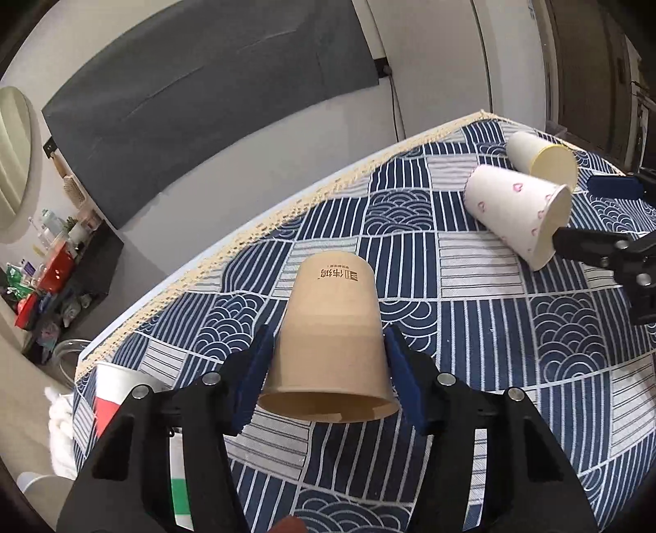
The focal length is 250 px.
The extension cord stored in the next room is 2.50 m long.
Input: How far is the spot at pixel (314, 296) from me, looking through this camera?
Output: 123mm
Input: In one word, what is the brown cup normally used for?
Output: Drinking
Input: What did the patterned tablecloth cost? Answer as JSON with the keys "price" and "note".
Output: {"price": null, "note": "The photo can't show what the tablecloth cost."}
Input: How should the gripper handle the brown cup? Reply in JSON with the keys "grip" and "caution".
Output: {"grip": "close gently on opposite sides of the cup", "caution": "use light force so the thin wall is not crushed"}
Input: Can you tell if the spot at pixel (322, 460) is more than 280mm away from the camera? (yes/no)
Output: no
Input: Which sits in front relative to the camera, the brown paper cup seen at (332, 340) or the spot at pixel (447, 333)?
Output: the brown paper cup seen at (332, 340)
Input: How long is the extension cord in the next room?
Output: 2.50 m long
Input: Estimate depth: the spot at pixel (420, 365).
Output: 83mm
